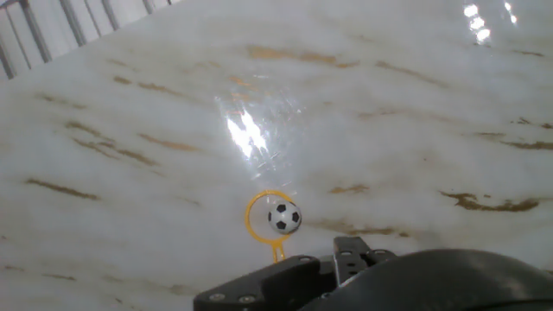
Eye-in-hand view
open gripper how much for the ball? Tell me briefly. -> Edge to edge, the ball spans 3.3 cm.
Estimate depth: the ball. Tell me briefly. -> The ball is at a depth of 41.2 cm.
